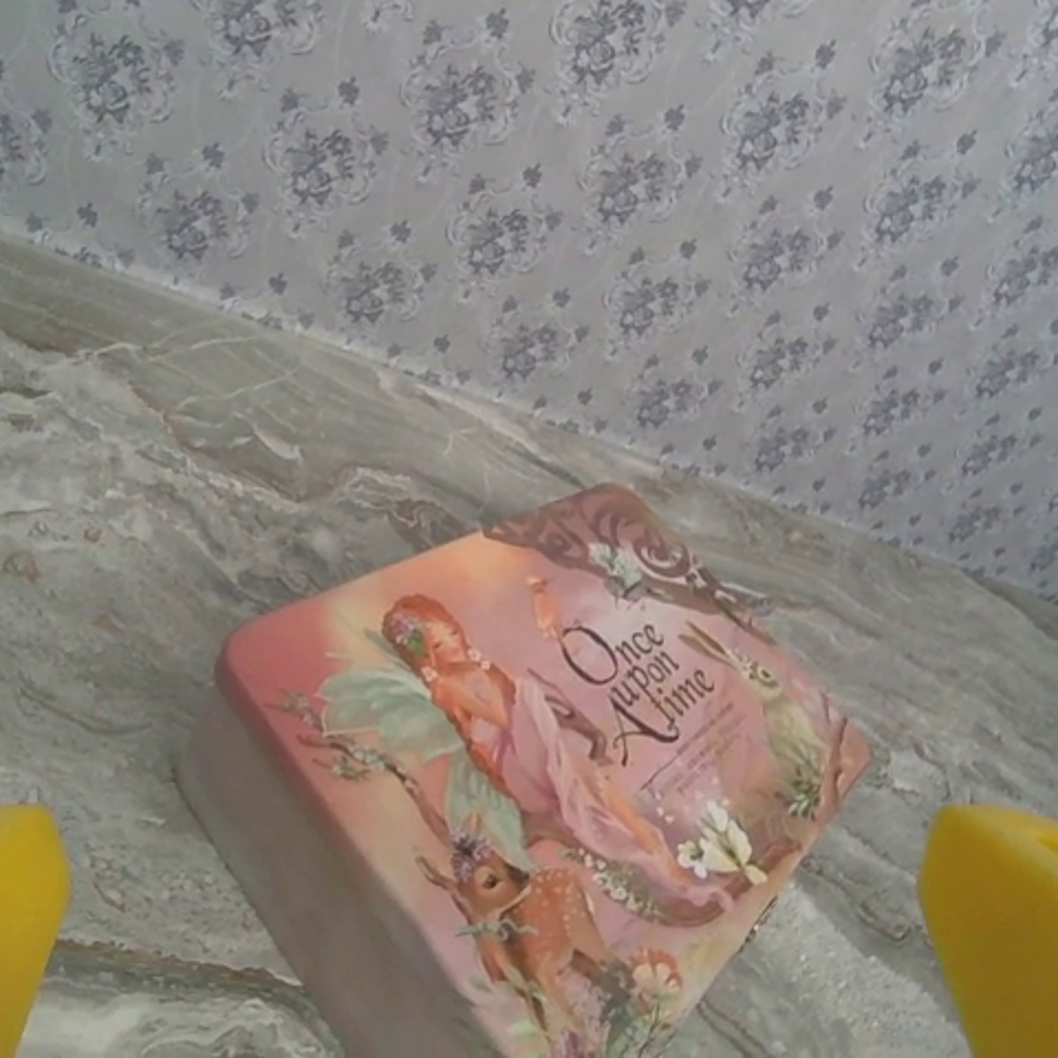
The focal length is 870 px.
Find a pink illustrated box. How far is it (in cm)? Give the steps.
Location: (534, 748)
Opposite edges: (398, 563), (683, 1019)
Span in pixels = √((683 - 398)² + (1019 - 563)²) = 538 px
Actual span ≈ 17.9 cm
Distance from the camera = focal length · actual span / span in pixels = 870 · 17.9 / 538 = 28.9 cm
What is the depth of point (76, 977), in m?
0.27
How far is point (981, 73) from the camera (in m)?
0.50
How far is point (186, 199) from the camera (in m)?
0.51
